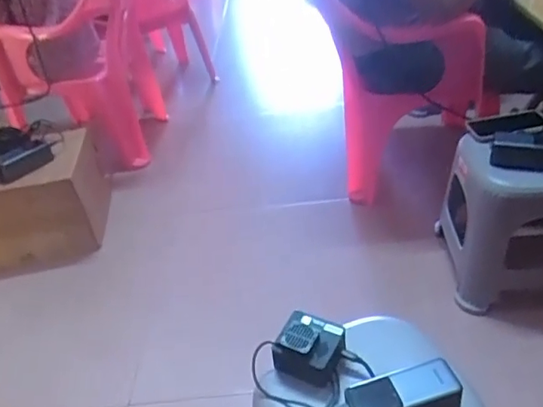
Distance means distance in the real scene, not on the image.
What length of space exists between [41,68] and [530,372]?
1.44 meters

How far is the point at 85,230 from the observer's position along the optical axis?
1.45m

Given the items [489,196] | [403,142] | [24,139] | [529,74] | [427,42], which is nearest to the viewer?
[489,196]

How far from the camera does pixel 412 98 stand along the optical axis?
1359 millimetres

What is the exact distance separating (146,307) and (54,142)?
0.56m

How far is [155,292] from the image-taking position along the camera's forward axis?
65.33 inches

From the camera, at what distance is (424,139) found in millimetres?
1531

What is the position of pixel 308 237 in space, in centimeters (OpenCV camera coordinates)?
(11.1, 9.9, 160.5)

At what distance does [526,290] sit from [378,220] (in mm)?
534

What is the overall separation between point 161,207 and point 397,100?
0.74m

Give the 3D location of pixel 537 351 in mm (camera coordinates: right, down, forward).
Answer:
(540, 301, 1072)

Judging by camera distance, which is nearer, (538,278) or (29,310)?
(538,278)

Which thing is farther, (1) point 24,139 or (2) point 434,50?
(1) point 24,139

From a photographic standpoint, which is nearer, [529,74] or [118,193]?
[529,74]

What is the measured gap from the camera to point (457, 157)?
1.15 metres

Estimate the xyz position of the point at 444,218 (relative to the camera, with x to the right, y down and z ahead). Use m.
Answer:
(0.395, 0.034, 1.218)

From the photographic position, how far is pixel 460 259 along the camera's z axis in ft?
3.54

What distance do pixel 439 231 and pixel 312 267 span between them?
460 millimetres

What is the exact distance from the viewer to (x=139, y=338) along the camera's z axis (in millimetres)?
1656

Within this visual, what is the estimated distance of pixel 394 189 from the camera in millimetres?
1521

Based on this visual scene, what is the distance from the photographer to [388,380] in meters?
0.63

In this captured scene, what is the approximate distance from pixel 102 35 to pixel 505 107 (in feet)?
3.98

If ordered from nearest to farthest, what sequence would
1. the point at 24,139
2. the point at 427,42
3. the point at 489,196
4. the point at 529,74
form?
the point at 489,196, the point at 427,42, the point at 529,74, the point at 24,139
